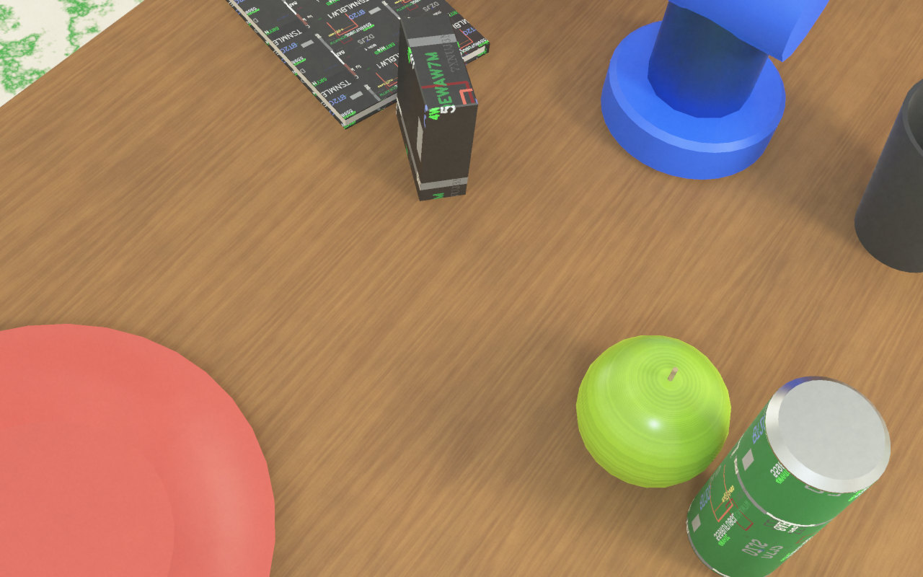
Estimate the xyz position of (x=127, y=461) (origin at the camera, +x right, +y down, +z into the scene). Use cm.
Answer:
(-17.2, 8.9, 53.4)

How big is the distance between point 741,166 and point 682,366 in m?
0.20

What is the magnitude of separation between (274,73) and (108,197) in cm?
14.0

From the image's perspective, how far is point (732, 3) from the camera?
0.56 meters

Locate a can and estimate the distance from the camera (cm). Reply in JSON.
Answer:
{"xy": [787, 477], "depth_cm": 42.6}

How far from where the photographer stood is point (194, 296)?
593 mm

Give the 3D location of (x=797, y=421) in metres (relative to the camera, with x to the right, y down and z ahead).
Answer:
(0.140, 0.055, 0.431)

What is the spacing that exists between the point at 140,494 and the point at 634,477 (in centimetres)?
24.9

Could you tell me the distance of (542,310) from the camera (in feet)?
1.99

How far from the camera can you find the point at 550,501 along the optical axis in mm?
545

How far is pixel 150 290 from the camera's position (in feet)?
1.94

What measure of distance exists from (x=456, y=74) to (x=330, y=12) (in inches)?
6.43

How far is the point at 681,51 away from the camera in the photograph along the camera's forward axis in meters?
0.62

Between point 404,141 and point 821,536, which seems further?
point 404,141

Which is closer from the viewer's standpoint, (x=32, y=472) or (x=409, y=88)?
(x=32, y=472)

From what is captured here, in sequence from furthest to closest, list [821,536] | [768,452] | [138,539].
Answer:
[821,536]
[138,539]
[768,452]

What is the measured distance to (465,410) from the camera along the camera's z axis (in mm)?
569

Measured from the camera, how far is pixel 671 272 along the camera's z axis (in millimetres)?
628
